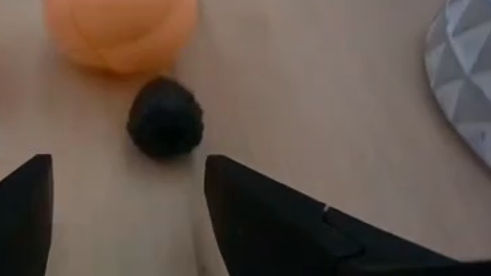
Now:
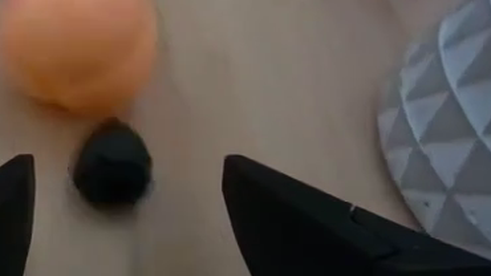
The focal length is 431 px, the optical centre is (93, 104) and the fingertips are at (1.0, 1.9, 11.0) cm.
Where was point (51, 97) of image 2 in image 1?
[101, 63]
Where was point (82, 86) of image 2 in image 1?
[129, 51]
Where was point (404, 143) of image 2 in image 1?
[453, 78]
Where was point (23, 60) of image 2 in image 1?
[72, 32]
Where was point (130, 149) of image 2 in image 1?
[178, 104]
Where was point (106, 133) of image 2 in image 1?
[154, 91]
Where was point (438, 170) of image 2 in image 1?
out of view
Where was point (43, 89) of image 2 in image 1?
[93, 57]
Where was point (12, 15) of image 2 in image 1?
out of view
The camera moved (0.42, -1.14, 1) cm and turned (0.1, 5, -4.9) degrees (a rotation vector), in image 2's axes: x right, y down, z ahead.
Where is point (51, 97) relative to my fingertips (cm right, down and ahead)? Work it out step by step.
Same point in image 1: (101, 63)
Lens distortion: small
Corrected for the turn = (101, 63) rotated by (-0.1, -5, 4.9) degrees = (67, 63)
Parallax in y = 63 - 97 = -34 px
Pixels from centre = 63 - 104 = -41 px
Depth = (focal length * move down - pixels from centre * move ahead) / parallax = (431 * (-1.14) - (-41) * 1) / (-34) = (-491.34 - (-41)) / (-34) = -450.34 / (-34) = 13.2 cm
Right of the camera = (x - centre x) * depth / focal length = (51 - 93) * 13.2 / 431 = -1.3 cm
Down from the camera = (y - centre y) * depth / focal length = (97 - 104) * 13.2 / 431 = -0.2 cm
Offset = (right, down, depth) - fingertips = (-1.3, -0.2, 13.2) - (1.0, 1.9, 11.0) = (-2.3, -2.1, 2.2) cm
Between the fingers? no
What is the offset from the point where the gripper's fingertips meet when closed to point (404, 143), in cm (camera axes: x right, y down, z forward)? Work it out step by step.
Same point in image 1: (453, 78)
Lens distortion: small
Corrected for the turn = (453, 78) rotated by (-0.1, -5, 4.9) degrees = (394, 108)
Parallax in y = 108 - 143 = -35 px
Pixels from centre = 108 - 104 = 4 px
Depth = (focal length * move down - pixels from centre * move ahead) / parallax = (431 * (-1.14) - 4 * 1) / (-35) = (-491.34 - 4) / (-35) = -495.34 / (-35) = 14.2 cm
Right of the camera = (x - centre x) * depth / focal length = (404 - 93) * 14.2 / 431 = 10.2 cm
Down from the camera = (y - centre y) * depth / focal length = (143 - 104) * 14.2 / 431 = 1.3 cm
Offset = (right, down, depth) - fingertips = (10.2, 1.3, 14.2) - (1.0, 1.9, 11.0) = (9.2, -0.6, 3.2) cm
Between the fingers? no
